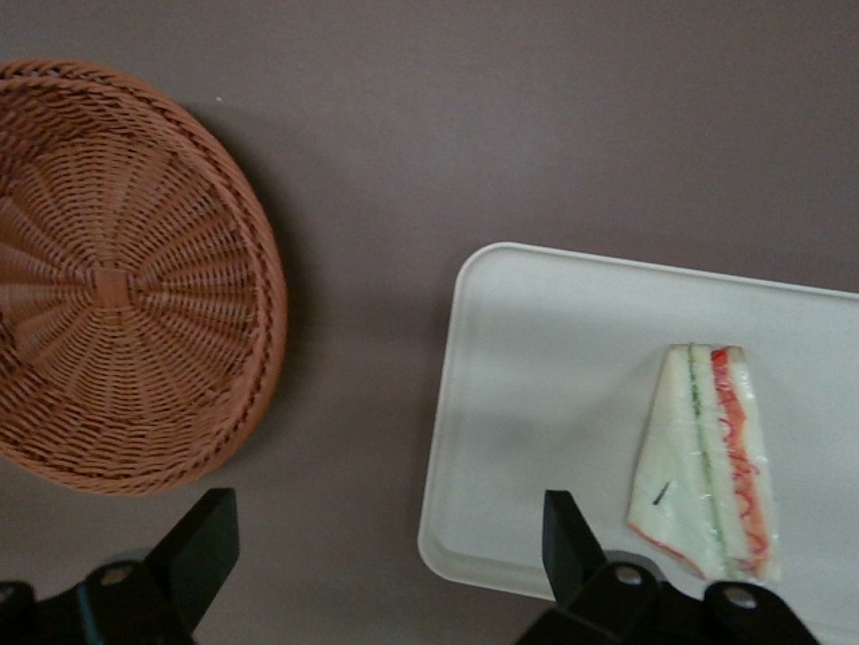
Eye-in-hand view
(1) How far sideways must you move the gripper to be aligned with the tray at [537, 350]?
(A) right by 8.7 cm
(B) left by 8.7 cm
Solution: A
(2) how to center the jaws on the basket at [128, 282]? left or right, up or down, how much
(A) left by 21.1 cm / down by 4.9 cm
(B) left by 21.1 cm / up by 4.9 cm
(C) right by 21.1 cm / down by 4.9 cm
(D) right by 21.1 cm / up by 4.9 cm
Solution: B
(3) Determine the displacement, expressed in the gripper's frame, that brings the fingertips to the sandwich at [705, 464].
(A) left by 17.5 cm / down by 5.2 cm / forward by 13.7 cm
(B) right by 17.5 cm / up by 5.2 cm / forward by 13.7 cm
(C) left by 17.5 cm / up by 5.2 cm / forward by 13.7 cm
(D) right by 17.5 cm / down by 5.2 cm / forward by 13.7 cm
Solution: D
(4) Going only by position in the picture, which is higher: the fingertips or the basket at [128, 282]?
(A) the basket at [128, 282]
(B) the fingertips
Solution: A
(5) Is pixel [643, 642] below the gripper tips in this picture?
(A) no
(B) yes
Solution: B
